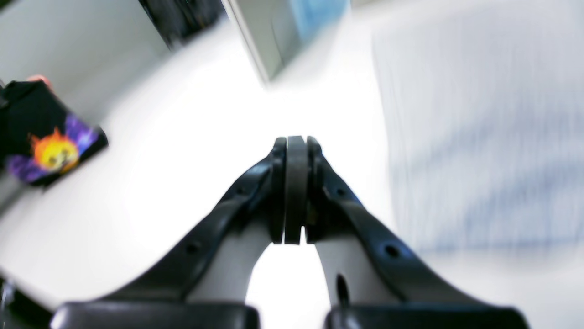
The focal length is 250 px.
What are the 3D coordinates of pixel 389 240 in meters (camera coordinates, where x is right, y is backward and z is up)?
(0.025, -0.067, -0.020)

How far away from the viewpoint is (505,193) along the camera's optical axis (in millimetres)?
211

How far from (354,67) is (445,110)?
0.727 feet

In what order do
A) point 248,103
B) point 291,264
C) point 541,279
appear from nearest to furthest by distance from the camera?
point 541,279, point 291,264, point 248,103

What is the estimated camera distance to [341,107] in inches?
15.81

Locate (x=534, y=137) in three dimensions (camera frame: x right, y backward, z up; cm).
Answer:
(22.4, -23.1, 2.8)

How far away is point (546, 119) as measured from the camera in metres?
0.24

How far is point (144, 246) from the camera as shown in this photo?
0.36 metres

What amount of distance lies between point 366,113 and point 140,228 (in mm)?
398

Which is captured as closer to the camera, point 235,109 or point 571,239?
point 571,239

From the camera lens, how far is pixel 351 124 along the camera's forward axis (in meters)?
0.36

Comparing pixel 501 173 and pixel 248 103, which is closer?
pixel 501 173

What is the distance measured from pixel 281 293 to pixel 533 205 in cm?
22.7

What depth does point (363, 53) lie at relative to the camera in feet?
1.62

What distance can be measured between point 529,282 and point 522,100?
0.643ft

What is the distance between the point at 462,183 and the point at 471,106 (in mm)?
111

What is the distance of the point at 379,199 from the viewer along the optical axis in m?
0.26

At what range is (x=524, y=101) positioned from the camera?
0.26m

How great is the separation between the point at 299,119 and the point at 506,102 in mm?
278

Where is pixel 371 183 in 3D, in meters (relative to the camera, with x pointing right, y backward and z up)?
(0.083, -0.279, -0.018)

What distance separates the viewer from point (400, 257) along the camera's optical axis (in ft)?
0.20

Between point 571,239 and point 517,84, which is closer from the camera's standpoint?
point 571,239

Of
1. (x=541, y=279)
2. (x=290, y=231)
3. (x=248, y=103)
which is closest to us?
(x=290, y=231)
